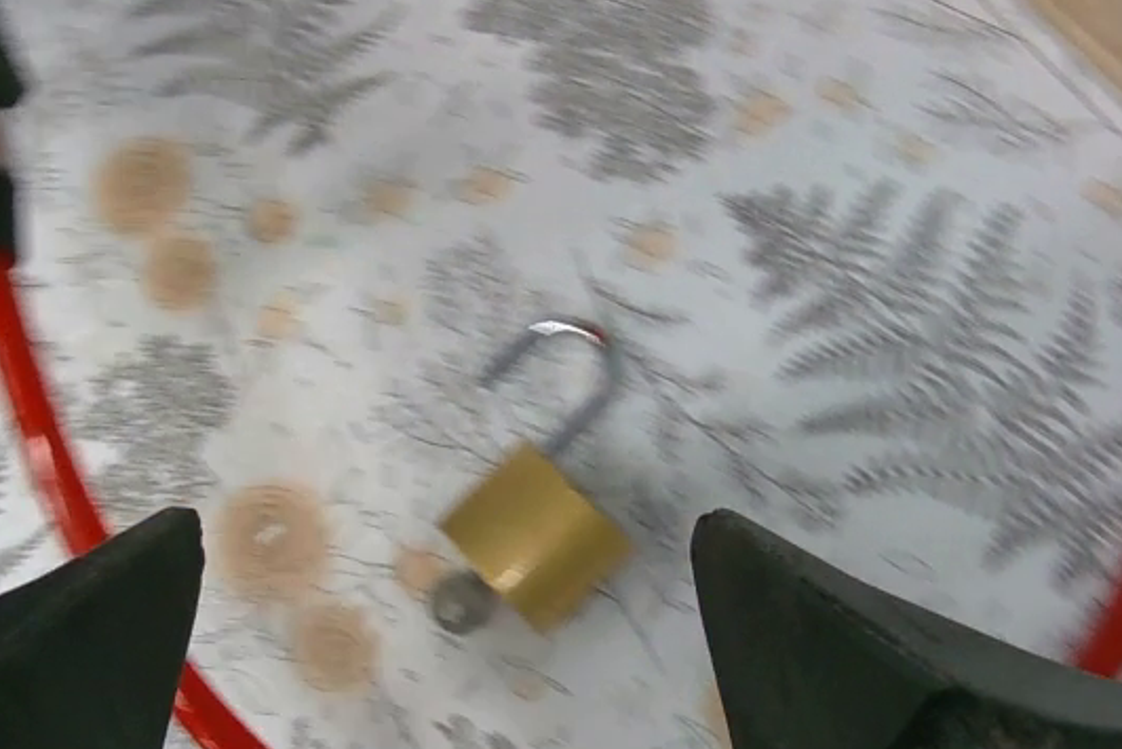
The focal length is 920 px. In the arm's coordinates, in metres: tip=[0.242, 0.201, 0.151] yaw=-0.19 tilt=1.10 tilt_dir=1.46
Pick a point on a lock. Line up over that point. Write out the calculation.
Lock: at (526, 526)
Spot straight below the gripper: (523, 572)
Offset right in the image ≈ 0.001 m
Offset up in the image ≈ 0.014 m
Image right, in the arm's axes = (cos(yaw), sin(yaw)) = (cos(-0.19), sin(-0.19)) = (0.982, -0.189)
Image up, in the arm's axes = (-sin(yaw), cos(yaw)) = (0.189, 0.982)
Move = offset right * image right + offset up * image up = 0.001 * (0.982, -0.189) + 0.014 * (0.189, 0.982) = (0.004, 0.014) m
New position = tip + move = (0.242, 0.201) + (0.004, 0.014) = (0.246, 0.215) m
Length of the move = sqrt(0.004^2 + 0.014^2) = 0.015 m
Lined up before the move (within 0.02 m)? 0.015 < 0.02, so yes
